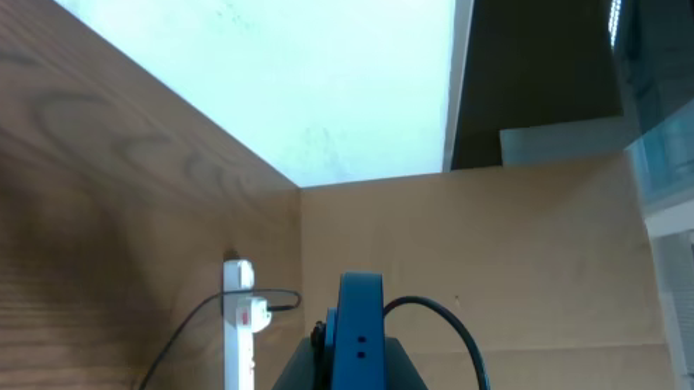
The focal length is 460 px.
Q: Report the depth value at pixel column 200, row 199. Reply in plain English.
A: Looks like 641 mm.
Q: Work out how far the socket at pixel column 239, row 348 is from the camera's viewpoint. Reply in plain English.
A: Roughly 666 mm.
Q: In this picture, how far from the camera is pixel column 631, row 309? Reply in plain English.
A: It's 909 mm away.
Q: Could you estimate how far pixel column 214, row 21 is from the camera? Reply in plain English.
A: About 453 mm.
